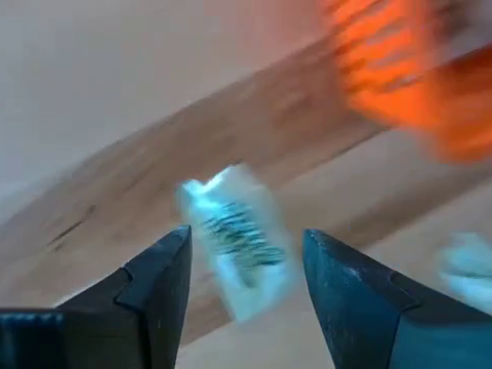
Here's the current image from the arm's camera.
What's the spacing between the jaw tips and the orange bin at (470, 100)?
8.1 centimeters
